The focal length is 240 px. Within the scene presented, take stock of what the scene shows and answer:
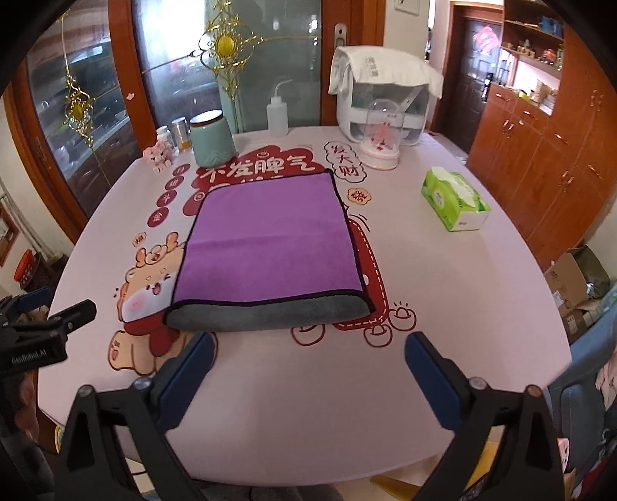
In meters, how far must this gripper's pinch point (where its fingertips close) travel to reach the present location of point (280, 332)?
0.181

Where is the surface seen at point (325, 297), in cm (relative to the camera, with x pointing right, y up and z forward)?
(2.2, -4.2, 30.7)

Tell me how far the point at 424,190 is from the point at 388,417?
0.450m

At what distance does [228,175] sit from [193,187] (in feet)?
0.305

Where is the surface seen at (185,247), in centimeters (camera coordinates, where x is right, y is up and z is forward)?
(-22.0, 3.1, 38.0)

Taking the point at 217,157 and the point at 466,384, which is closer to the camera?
the point at 466,384

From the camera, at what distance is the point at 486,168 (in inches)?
61.85

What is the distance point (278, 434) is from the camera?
221 mm

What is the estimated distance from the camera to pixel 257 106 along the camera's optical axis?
659mm

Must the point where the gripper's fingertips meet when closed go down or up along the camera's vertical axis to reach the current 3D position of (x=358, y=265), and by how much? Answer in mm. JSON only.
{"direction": "up", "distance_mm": 36}

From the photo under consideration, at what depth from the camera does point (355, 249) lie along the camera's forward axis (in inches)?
14.79

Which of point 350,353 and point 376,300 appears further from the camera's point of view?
point 376,300

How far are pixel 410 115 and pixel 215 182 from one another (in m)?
0.561

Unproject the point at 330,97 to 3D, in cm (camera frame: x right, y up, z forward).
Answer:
(7.0, 55.7, 63.7)

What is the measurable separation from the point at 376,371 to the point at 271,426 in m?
0.146

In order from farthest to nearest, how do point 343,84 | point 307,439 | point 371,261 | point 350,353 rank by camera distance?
point 343,84 > point 371,261 > point 350,353 > point 307,439

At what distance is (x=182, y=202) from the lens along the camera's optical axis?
1.531 feet

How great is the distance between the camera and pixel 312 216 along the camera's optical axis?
419mm

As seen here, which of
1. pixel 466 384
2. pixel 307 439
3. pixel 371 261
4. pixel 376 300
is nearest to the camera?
pixel 466 384

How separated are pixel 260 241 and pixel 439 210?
1.169ft

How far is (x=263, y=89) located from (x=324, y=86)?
0.198 m

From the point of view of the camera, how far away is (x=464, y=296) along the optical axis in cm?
32.3

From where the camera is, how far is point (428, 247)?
0.383m

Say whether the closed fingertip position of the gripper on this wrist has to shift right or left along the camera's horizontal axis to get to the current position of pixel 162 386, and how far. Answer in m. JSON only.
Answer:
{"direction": "left", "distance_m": 0.056}

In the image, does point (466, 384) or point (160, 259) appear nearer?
point (466, 384)

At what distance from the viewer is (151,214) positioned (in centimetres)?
44.9

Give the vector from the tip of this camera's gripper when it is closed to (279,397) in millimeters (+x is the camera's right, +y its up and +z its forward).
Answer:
(-37, -122, 119)
